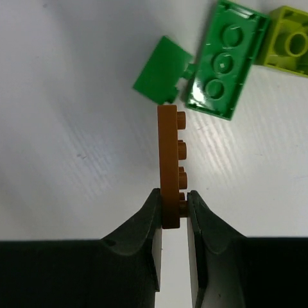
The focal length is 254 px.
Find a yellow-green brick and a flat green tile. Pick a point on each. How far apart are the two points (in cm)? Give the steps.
Yellow-green brick: at (295, 39), depth: about 14.4 cm
Flat green tile: at (161, 78), depth: about 13.3 cm
Offset in the image plane: about 8.1 cm
Depth offset = 14.4 - 13.3 = 1.1 cm
Straight-line distance = sqrt(offset in the image plane^2 + depth offset^2) = sqrt(8.1^2 + 1.1^2) = 8.2 cm
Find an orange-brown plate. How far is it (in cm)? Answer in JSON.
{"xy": [172, 155], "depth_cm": 12.4}
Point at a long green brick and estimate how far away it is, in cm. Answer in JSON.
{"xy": [226, 59], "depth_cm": 15.3}
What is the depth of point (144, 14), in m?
0.148
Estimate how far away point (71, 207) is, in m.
0.191
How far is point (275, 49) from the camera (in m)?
0.147
